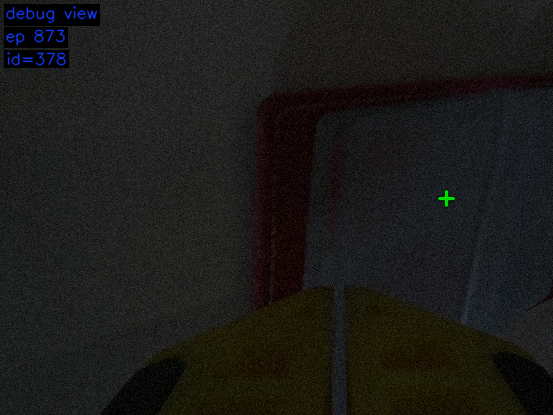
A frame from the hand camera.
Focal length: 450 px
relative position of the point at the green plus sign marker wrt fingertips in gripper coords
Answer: 3.1 cm right, 0.2 cm up and 3.9 cm forward in the gripper frame.
